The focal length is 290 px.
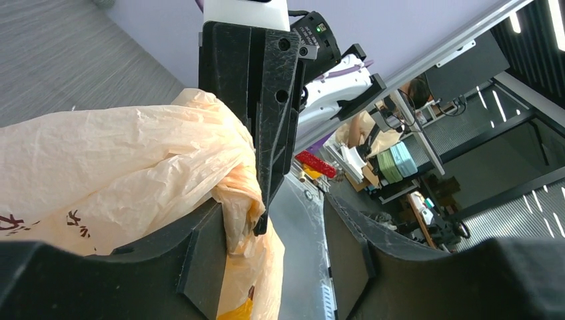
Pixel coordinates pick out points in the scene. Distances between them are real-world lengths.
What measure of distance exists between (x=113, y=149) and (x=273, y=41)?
104 millimetres

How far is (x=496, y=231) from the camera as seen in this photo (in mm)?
3506

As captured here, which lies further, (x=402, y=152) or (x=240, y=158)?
(x=402, y=152)

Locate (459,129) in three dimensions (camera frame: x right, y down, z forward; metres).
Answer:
(2.762, -0.496, 4.461)

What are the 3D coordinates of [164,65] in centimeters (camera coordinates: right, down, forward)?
(-28.5, -23.1, 69.0)

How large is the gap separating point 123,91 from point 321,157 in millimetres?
755

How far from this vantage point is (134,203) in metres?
0.12

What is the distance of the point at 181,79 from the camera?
711 mm

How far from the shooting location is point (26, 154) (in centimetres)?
12.4

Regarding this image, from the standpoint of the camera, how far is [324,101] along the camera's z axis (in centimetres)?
43.0

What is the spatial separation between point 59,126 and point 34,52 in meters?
0.41

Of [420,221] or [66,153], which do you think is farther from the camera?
[420,221]

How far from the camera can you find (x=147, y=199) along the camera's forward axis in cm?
11.9

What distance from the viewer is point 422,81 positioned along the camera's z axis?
2.827 feet

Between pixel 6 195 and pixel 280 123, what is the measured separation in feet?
0.42

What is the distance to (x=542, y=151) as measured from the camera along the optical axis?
369.2 cm

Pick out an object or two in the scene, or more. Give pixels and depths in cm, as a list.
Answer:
- green light (318, 29): 26.5 cm

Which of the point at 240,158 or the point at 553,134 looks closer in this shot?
the point at 240,158
